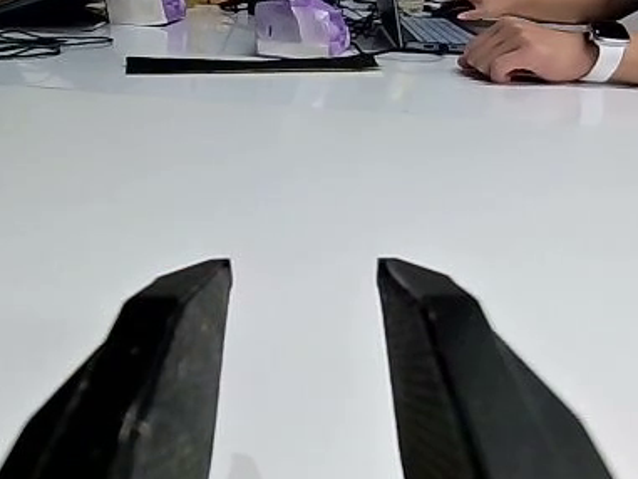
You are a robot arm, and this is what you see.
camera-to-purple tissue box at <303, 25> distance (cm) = 61
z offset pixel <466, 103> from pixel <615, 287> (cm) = 27
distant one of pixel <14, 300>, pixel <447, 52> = pixel <447, 52>
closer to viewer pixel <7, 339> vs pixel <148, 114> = pixel <7, 339>
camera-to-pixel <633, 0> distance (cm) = 94
